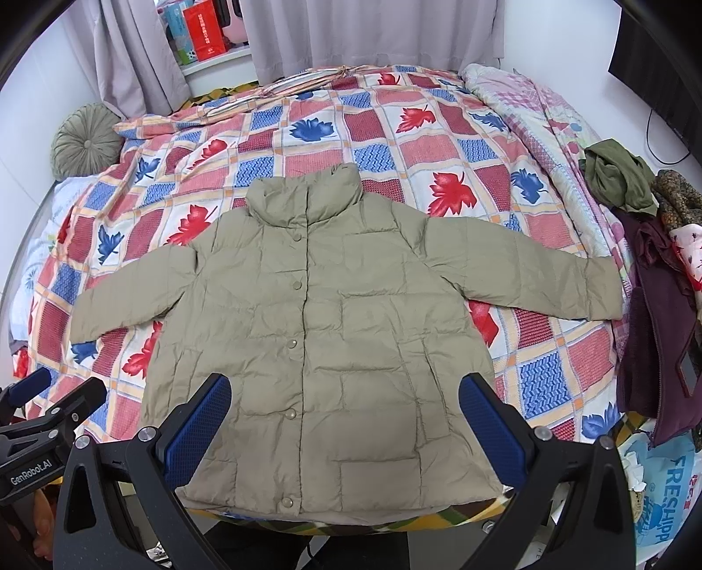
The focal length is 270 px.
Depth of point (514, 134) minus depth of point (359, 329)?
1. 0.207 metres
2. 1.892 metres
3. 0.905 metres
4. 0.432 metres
1
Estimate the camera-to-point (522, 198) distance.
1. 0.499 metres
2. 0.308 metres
1
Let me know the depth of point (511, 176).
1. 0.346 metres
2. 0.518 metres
2
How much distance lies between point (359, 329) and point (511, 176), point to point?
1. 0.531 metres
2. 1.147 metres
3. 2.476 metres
1
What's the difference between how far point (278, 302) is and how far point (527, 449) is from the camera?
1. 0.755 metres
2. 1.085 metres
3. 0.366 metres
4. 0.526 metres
3
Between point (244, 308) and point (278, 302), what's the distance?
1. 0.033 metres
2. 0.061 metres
2
